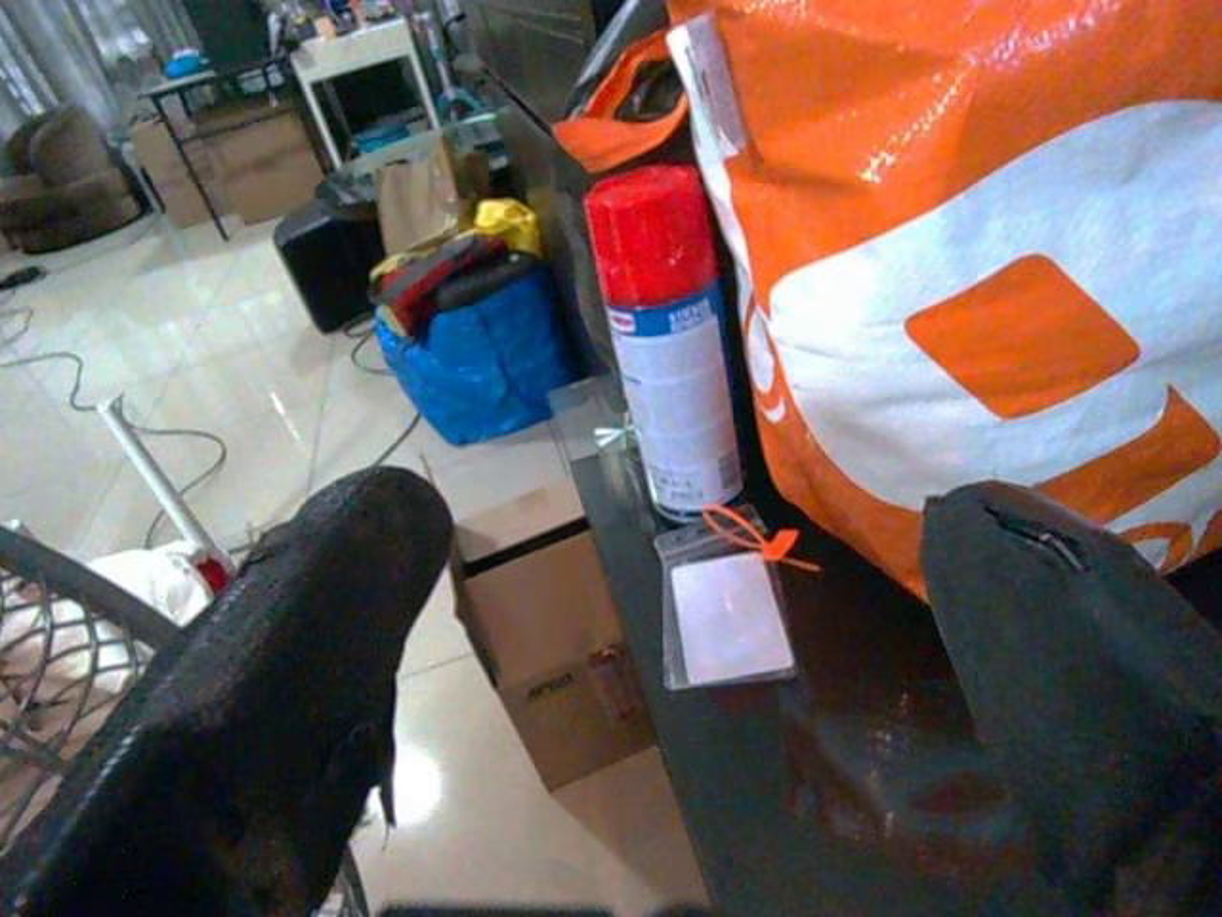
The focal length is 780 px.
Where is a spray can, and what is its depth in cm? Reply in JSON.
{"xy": [652, 230], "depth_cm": 35.1}
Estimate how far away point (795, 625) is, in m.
0.378
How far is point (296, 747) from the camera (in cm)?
6.6
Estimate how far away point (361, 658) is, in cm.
7.7
